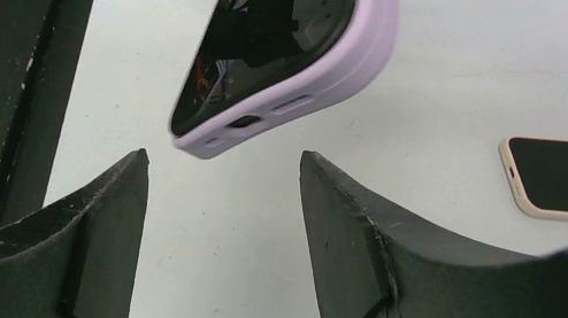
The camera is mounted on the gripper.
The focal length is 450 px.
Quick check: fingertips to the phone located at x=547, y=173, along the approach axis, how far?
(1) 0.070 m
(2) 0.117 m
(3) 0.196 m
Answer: 2
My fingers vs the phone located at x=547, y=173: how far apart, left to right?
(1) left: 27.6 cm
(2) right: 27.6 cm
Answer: 2
